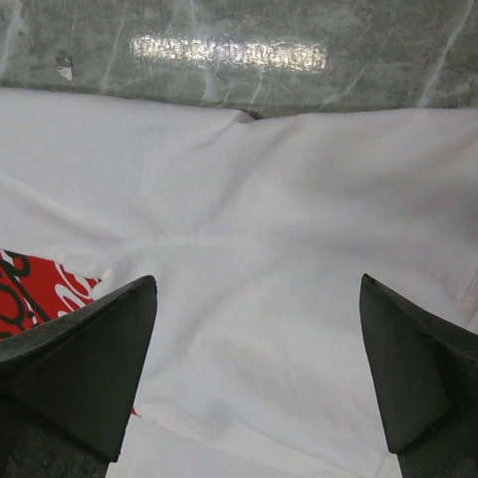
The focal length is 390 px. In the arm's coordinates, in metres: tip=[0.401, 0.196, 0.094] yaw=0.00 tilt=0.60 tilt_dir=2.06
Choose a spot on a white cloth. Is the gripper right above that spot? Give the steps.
White cloth: pixel (258, 221)
Where the gripper would land: (303, 226)
Error right in the picture: about -0.025 m
Error up in the picture: about 0.001 m
Picture right, in the arm's axes = (cos(yaw), sin(yaw)) = (cos(0.00), sin(0.00)) = (1.000, 0.000)
Picture up, in the arm's axes = (-sin(yaw), cos(yaw)) = (0.000, 1.000)
Move = error right * picture right + error up * picture up = -0.025 * (1.000, 0.000) + 0.001 * (0.000, 1.000) = (-0.025, 0.001) m
Goal = tip + move = (0.401, 0.196) + (-0.025, 0.001) = (0.376, 0.197) m
Distance to move = sqrt((-0.025)^2 + 0.001^2) = 0.025 m
Lined up (within 0.02 m)? 0.025 >= 0.02, so no
